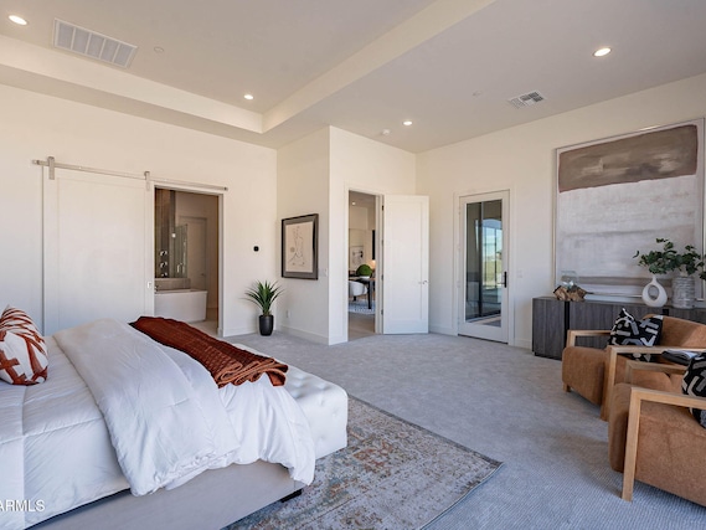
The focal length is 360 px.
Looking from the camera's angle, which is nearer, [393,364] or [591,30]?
[591,30]

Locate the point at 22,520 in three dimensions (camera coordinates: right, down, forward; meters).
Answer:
(-1.02, 0.79, 1.11)

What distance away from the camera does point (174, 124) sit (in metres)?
4.87

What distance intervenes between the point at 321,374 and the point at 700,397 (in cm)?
285

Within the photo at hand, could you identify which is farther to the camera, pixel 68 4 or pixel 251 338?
pixel 251 338

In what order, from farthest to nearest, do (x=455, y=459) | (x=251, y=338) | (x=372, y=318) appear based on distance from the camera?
(x=372, y=318), (x=251, y=338), (x=455, y=459)

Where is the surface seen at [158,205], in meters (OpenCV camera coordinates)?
(-4.21, -1.29, 7.84)

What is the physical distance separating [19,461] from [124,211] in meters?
4.07

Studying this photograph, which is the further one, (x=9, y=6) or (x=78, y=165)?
(x=78, y=165)

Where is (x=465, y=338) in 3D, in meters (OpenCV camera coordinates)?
(1.70, 1.10, 5.46)

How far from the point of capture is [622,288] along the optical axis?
411 cm

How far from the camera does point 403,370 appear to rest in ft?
12.6

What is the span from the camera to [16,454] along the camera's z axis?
112 centimetres

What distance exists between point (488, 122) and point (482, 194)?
1.01 meters

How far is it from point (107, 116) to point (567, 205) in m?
5.74

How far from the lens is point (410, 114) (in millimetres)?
4591

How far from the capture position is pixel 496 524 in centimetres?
160

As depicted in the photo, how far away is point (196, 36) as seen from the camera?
3367mm

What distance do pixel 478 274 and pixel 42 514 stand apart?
5249mm

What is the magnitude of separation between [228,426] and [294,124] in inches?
168

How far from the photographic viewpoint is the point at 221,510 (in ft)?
4.86

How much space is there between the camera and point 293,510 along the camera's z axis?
1663mm

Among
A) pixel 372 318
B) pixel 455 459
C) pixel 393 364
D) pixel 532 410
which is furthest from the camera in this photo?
pixel 372 318
